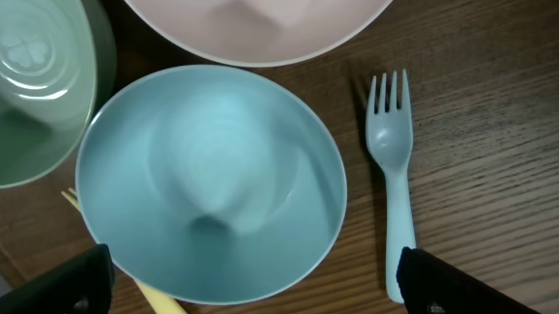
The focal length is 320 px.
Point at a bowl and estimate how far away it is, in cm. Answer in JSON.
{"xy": [211, 175], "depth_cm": 18.6}
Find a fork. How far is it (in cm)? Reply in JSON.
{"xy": [389, 124], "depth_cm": 16.9}
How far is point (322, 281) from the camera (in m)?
0.214
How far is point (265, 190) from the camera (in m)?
0.188
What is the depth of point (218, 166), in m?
0.184
